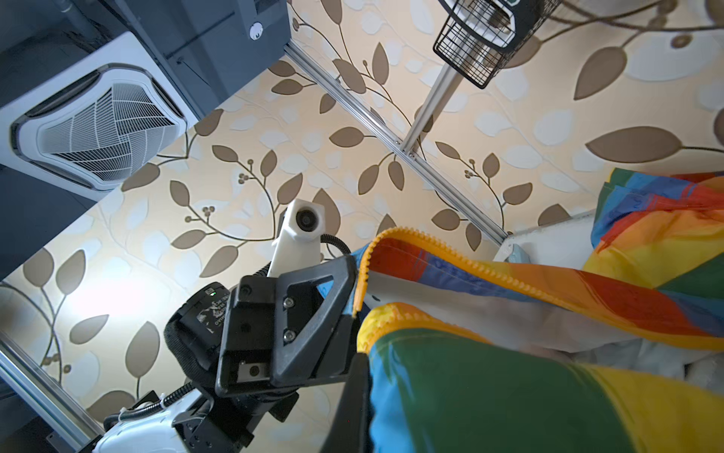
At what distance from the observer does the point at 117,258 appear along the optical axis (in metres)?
0.65

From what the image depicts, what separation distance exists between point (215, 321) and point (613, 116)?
0.63 meters

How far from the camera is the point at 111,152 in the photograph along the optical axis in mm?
1755

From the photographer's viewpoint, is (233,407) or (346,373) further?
(233,407)

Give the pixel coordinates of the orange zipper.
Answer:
[451, 255]

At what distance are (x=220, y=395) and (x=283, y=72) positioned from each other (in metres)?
0.93

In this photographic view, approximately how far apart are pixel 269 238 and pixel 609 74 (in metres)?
0.78

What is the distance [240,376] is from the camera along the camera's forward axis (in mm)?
173

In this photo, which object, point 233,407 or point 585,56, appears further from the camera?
point 585,56

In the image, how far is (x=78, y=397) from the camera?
577 millimetres

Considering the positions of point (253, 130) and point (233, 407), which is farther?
point (253, 130)

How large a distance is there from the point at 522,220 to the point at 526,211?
42 mm

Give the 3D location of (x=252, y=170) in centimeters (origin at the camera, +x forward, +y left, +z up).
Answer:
(76.5, 35.7, 14.1)

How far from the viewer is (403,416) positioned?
0.07 metres

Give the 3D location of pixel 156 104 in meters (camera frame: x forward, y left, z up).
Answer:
(1.807, 1.529, 0.773)

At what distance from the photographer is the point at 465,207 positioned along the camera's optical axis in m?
0.83

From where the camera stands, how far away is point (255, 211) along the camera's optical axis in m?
0.74

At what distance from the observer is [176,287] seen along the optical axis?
65.9 cm
